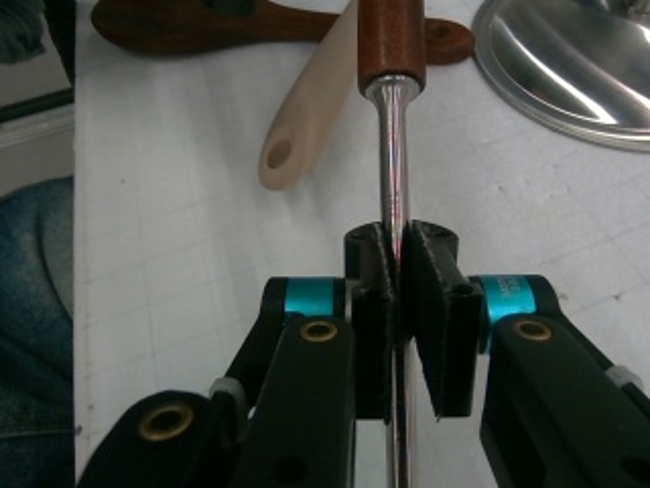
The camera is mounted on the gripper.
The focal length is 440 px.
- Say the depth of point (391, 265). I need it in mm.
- 91mm.
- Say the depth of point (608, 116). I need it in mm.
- 178mm.
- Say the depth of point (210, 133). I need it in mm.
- 213mm.
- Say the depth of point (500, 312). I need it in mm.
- 74mm.
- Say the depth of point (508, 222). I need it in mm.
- 163mm.
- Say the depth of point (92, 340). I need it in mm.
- 165mm.
